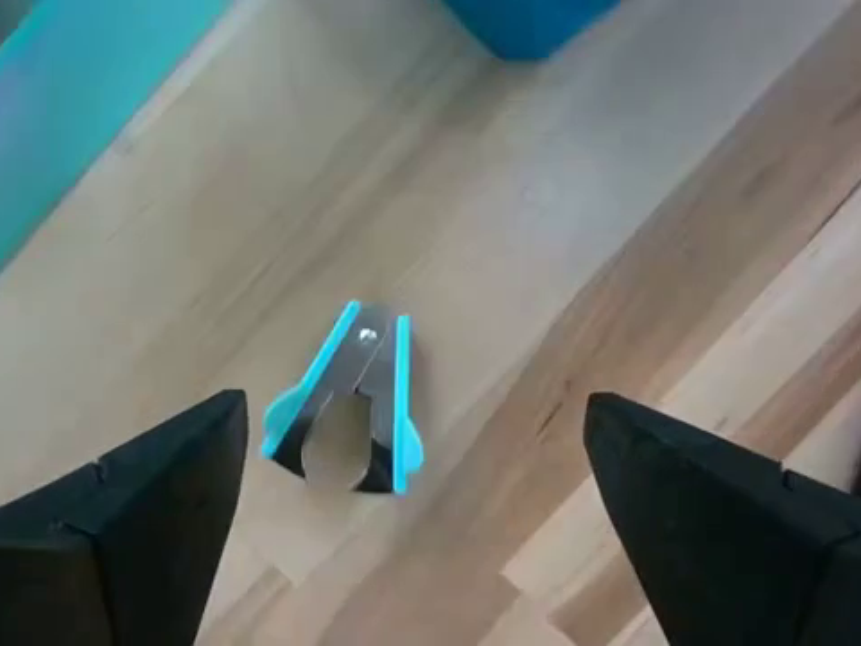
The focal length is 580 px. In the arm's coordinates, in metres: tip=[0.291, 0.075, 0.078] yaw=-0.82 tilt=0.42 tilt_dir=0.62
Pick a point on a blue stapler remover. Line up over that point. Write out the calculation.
Blue stapler remover: at (368, 352)
Where the gripper would land: (390, 408)
Error right in the image ≈ -0.006 m
Error up in the image ≈ 0.017 m
Image right, in the arm's axes = (cos(yaw), sin(yaw)) = (cos(-0.82), sin(-0.82)) = (0.682, -0.731)
Image up, in the arm's axes = (-sin(yaw), cos(yaw)) = (0.731, 0.682)
Move = error right × image right + error up × image up = -0.006 × (0.682, -0.731) + 0.017 × (0.731, 0.682) = (0.008, 0.016) m
Target = tip + move = (0.291, 0.075) + (0.008, 0.016) = (0.299, 0.091) m
Length of the move = √(0.008² + 0.016²) = 0.018 m
Lined up to begin with (within 0.02 m)? 0.018 < 0.02, so yes
